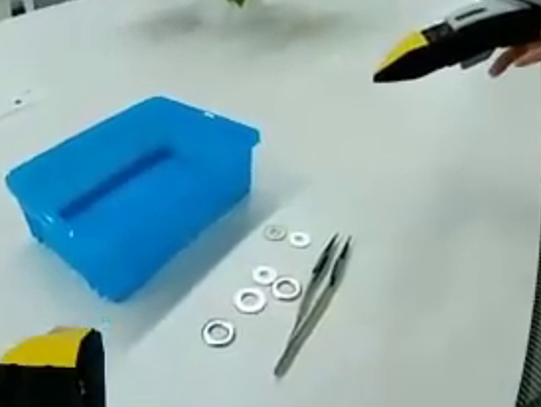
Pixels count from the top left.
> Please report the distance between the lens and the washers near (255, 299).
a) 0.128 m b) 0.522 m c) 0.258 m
c
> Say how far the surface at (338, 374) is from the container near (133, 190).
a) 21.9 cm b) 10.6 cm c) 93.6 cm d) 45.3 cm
a
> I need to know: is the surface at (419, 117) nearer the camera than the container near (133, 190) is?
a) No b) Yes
a
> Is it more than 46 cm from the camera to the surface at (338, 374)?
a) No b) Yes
a
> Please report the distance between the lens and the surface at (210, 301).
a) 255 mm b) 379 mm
a
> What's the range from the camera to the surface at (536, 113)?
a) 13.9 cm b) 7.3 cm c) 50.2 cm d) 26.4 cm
c
